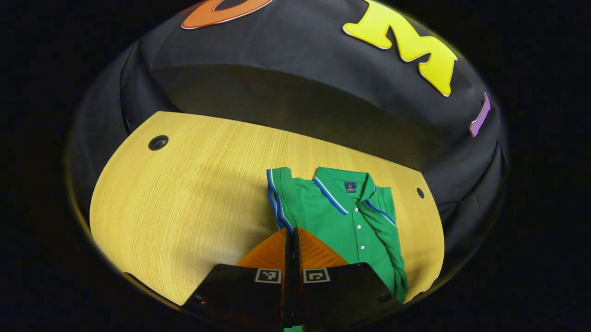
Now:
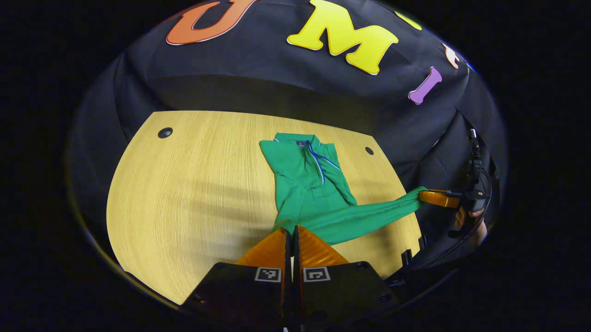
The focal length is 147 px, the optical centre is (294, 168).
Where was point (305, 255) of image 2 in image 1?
on the gripper
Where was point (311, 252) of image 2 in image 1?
on the gripper
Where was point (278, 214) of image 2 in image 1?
hidden
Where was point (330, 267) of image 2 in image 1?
on the gripper
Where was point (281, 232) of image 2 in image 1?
on the gripper
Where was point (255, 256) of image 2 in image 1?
on the gripper
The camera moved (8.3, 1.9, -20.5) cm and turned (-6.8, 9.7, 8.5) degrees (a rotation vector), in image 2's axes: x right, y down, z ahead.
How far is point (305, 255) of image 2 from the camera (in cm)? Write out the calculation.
Match in image 1: it moves with the camera, so can't triangulate
Depth by eye ≈ 9.1 cm
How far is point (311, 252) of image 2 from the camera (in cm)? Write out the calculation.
Match in image 1: it moves with the camera, so can't triangulate
Depth by eye ≈ 9.4 cm
